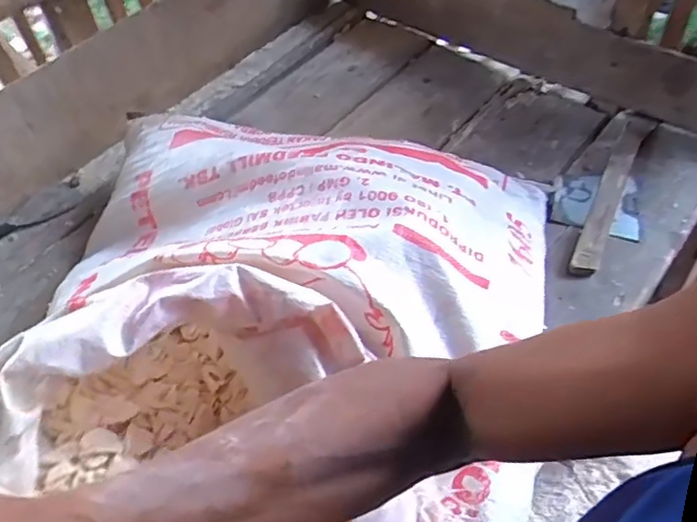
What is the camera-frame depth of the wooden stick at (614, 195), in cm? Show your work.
Edges: (642, 117), (577, 276)
Physical span across the view ~ 22.5 cm
Apparent span = sqrt((642 - 577)**2 + (276 - 117)**2) = 172 px
Focal length ~ 630 px
Depth = focal length * physical span / apparent span = 630 * 22.5 / 172 = 82.4 cm
